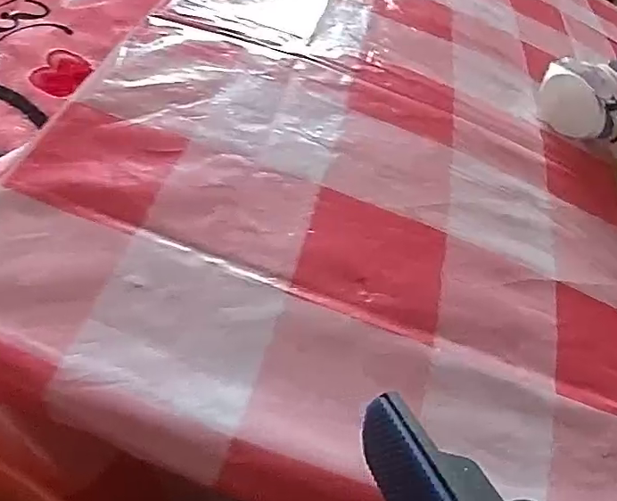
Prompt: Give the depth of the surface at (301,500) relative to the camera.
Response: 150mm.

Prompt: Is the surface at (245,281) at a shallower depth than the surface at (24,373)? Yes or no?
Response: No.

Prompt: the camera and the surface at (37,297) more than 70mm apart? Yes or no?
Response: Yes.

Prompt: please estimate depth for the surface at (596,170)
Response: 291mm.

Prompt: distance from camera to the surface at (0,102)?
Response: 336mm.

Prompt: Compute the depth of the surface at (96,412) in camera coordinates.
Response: 147mm.

